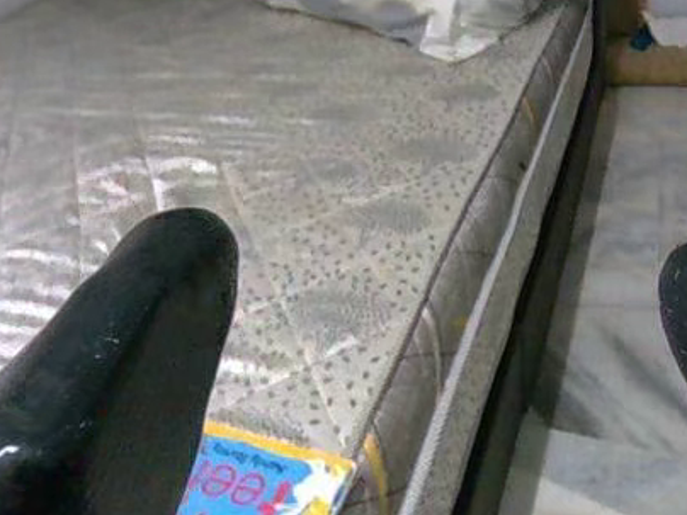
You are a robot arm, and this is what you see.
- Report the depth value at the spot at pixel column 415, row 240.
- about 701 mm
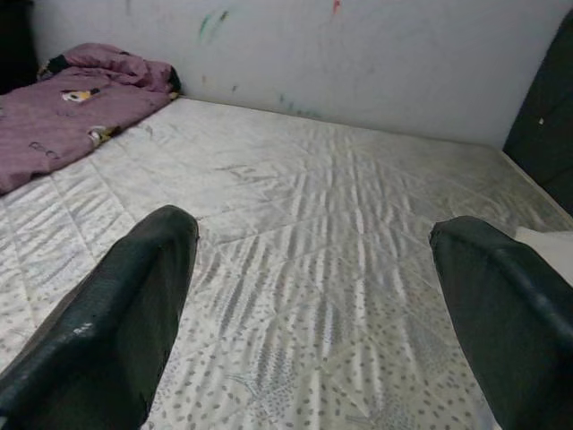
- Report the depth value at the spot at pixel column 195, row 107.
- about 1284 mm
